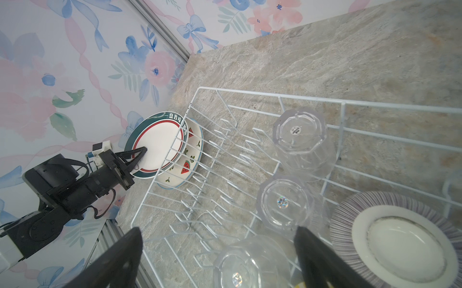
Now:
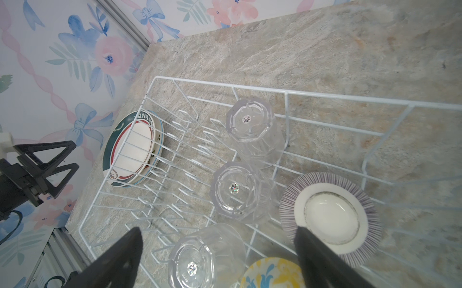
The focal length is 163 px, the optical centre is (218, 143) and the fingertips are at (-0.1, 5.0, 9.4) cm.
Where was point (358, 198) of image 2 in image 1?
[442, 228]
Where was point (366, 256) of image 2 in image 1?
out of view
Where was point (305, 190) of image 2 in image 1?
[366, 212]
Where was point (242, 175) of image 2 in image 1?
[291, 189]
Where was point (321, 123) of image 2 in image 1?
[383, 135]
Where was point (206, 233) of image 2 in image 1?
[250, 245]
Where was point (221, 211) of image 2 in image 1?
[269, 225]
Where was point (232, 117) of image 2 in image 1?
[279, 127]
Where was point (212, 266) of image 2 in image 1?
[259, 280]
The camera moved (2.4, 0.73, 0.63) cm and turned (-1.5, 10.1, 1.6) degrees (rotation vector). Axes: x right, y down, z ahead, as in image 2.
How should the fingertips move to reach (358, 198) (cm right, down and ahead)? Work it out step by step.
In image 1: (442, 228)
Lens distortion: small, but non-square pixels can throw off triangulation
Depth ≈ 18.0 cm
Right of the camera ≈ 15.6 cm
Down from the camera ≈ 5.7 cm
From the fingertips = (right, down, depth) - fingertips = (15.6, 5.7, 18.0) - (-0.1, 5.0, 9.4) = (15.7, 0.7, 8.6) cm
Would closing now pinch that exact spot? no
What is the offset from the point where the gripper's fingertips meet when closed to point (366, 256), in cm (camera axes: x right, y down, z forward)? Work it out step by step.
In image 1: out of view, so can't triangulate
Depth ≈ 16.6 cm
Right of the camera ≈ 15.2 cm
Down from the camera ≈ 10.8 cm
From the fingertips = (right, down, depth) - fingertips = (15.2, 10.8, 16.6) - (-0.1, 5.0, 9.4) = (15.3, 5.8, 7.2) cm
Would closing now pinch that exact spot? no
